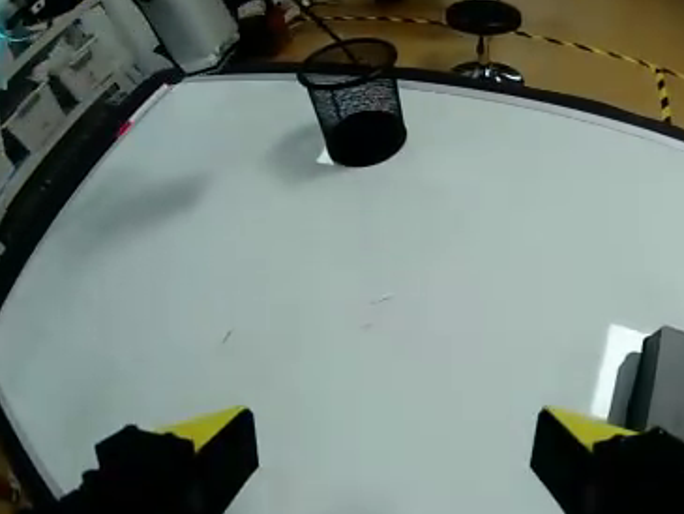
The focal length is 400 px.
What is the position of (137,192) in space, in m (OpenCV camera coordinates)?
(-0.268, -0.085, 0.462)

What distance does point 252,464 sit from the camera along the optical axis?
0.094 m

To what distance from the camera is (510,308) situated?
258mm

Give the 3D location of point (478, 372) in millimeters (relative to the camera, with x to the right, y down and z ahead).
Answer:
(89, 76, 241)

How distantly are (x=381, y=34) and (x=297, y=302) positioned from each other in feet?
7.563

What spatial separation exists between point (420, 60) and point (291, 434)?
201.8 cm

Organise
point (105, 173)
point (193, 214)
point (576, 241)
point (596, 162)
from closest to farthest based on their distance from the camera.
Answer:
point (576, 241)
point (596, 162)
point (193, 214)
point (105, 173)

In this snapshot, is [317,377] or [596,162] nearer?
[317,377]

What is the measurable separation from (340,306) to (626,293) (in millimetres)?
219

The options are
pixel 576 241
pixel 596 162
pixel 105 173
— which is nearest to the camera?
pixel 576 241

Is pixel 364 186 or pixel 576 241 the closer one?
pixel 576 241

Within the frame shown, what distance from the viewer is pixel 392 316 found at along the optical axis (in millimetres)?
280

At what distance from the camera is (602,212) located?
0.277 meters

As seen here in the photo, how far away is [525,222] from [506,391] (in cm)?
13.9

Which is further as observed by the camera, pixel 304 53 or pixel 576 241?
pixel 304 53

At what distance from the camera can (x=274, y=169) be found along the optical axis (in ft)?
1.327

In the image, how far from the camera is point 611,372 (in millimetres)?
211

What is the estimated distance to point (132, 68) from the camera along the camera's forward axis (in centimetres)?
172.7

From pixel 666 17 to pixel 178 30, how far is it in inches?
131.38

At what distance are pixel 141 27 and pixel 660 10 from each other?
352.8 centimetres

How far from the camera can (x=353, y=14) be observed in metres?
2.421

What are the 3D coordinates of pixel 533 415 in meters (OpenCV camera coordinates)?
(0.119, 0.101, 0.215)

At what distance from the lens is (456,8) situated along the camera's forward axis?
4.544ft
